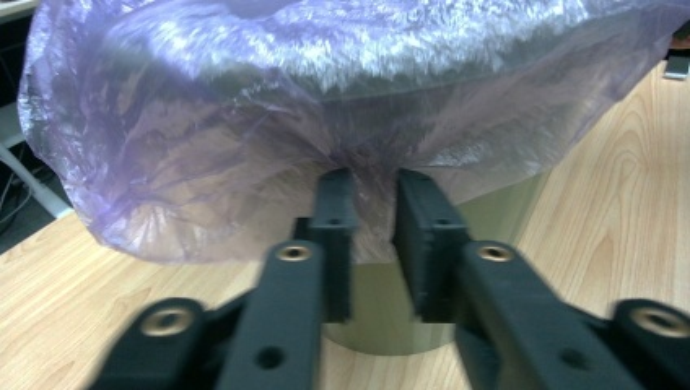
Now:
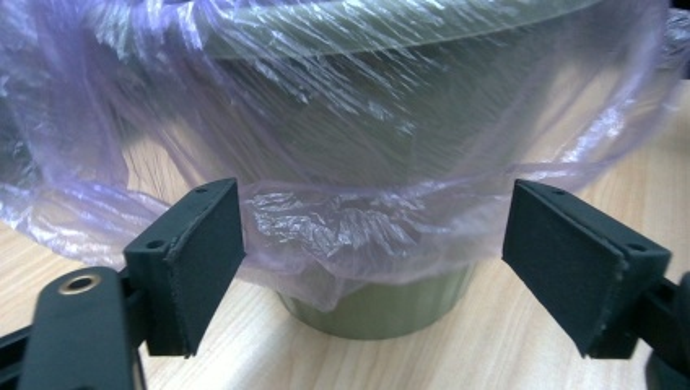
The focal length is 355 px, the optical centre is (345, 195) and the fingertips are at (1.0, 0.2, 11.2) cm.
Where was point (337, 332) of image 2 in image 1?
[361, 348]
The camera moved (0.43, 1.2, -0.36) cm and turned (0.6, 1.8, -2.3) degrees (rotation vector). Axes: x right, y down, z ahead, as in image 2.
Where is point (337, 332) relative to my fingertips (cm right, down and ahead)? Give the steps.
Same point in image 1: (361, 348)
Lens distortion: small
With the camera's turn undone = (361, 348) rotated by (-0.6, -1.8, 2.3) degrees = (344, 353)
Parallax in y = 353 - 332 = 21 px
Pixels from centre = 353 - 195 = 158 px
Depth = (focal length * move down - pixels from centre * move ahead) / parallax = (355 * 1.2 - 158 * (-0.36)) / 21 = (426 - (-56.88)) / 21 = 482.88 / 21 = 23.0 cm
Right of the camera = (x - centre x) * depth / focal length = (337 - 345) * 23.0 / 355 = -0.5 cm
Down from the camera = (y - centre y) * depth / focal length = (332 - 195) * 23.0 / 355 = 8.9 cm
Offset = (right, down, depth) - fingertips = (-0.5, 8.9, 23.0) - (1.0, 0.2, 11.2) = (-1.5, 8.7, 11.8) cm
Between the fingers? no
